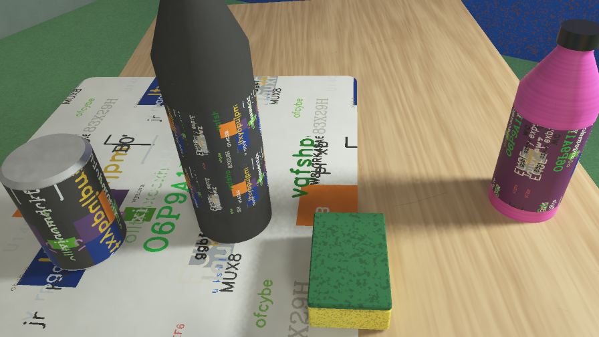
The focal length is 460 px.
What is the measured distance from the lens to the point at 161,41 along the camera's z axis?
33.0 cm

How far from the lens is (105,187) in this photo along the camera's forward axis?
16.44 inches

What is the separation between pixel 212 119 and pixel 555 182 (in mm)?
306

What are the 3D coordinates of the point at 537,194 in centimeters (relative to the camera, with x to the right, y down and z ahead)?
(21.8, 2.4, 42.3)

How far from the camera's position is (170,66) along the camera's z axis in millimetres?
330

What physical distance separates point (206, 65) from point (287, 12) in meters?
0.61

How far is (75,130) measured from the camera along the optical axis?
2.019ft

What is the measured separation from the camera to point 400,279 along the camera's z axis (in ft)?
1.33

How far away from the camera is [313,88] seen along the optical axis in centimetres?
66.3

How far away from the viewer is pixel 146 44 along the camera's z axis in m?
0.81

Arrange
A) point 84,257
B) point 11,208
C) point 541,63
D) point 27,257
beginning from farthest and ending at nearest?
point 11,208 > point 27,257 > point 84,257 > point 541,63

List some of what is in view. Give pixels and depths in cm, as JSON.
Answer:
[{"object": "can", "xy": [65, 200], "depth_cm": 37.8}, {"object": "sponge", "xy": [349, 272], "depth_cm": 37.1}, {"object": "bottle", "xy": [548, 127], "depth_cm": 37.9}]

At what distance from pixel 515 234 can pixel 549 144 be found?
0.10m

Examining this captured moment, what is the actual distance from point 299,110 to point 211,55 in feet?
0.99

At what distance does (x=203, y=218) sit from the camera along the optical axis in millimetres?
435

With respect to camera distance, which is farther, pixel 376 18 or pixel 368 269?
pixel 376 18

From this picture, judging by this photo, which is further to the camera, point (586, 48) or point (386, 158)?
point (386, 158)

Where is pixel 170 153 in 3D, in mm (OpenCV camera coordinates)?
(-158, -18, 564)
